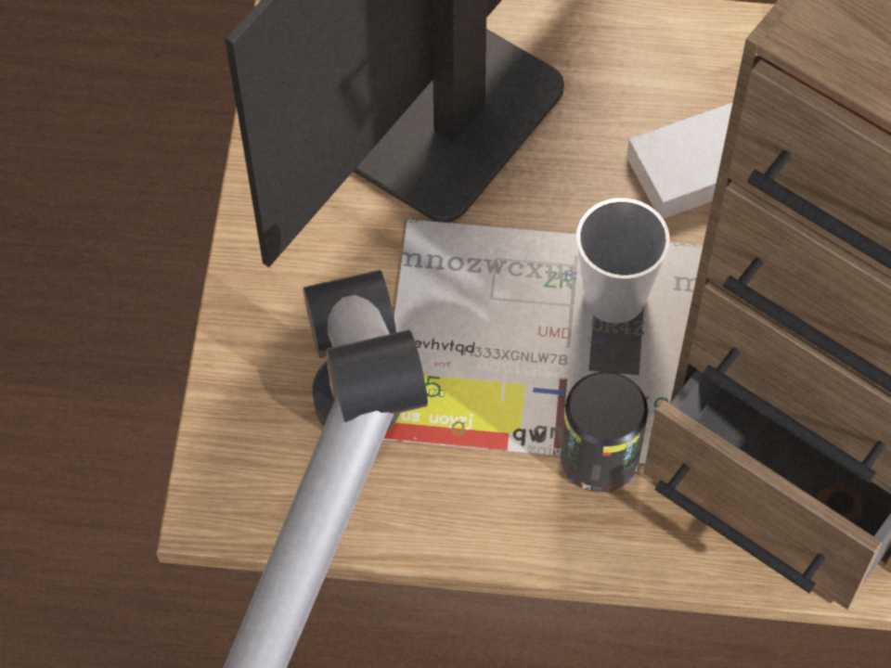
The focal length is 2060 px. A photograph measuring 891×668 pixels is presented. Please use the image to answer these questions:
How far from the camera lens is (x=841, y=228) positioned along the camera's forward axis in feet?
4.68

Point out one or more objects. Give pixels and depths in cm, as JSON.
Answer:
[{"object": "cup", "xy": [621, 251], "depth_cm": 200.0}, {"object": "monitor", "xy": [355, 90], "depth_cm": 187.2}]

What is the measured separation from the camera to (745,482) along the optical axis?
1789 millimetres

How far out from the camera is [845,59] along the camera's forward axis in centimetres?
140.1

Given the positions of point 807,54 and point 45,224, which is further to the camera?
point 45,224

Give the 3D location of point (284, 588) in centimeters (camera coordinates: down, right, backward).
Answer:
(20.7, -13.1, -167.2)

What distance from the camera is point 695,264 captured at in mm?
2032

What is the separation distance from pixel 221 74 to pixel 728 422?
155.6cm

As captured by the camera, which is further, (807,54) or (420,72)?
(420,72)

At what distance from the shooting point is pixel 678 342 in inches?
78.39

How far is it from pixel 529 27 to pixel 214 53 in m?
1.22

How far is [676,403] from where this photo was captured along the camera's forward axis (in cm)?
182.5

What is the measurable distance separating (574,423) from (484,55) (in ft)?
1.36

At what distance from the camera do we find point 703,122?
207.2 centimetres

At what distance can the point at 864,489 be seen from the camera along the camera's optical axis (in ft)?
6.25

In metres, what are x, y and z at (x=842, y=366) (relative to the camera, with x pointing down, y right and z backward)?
(0.025, 0.316, -1.642)

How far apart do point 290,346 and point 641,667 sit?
3.344 feet

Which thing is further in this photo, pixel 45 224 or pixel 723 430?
pixel 45 224
